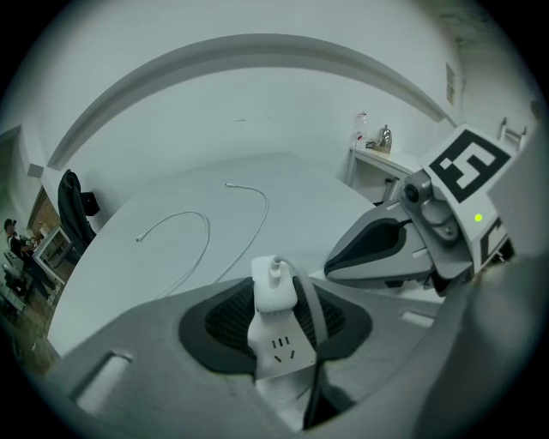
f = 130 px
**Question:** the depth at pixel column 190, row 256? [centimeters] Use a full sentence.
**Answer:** In camera coordinates, pixel column 190, row 256 has a depth of 21.5 centimeters.

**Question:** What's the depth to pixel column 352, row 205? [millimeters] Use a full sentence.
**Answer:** The range from the camera to pixel column 352, row 205 is 303 millimeters.

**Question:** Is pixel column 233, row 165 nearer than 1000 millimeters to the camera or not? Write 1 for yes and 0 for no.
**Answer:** 1

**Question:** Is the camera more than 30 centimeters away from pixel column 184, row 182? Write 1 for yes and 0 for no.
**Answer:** 1

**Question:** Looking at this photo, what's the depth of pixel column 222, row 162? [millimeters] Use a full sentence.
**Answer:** Pixel column 222, row 162 lies at roughly 780 millimeters from the camera.

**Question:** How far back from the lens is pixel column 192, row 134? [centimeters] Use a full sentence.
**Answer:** In this image, the depth of pixel column 192, row 134 is roughly 71.5 centimeters.

